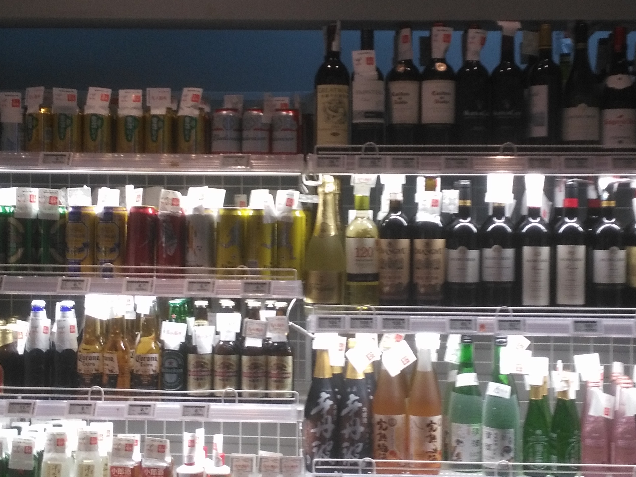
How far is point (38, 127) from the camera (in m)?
2.500
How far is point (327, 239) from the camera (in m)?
2.514
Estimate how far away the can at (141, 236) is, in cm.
248.9
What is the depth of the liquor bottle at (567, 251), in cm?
254.0
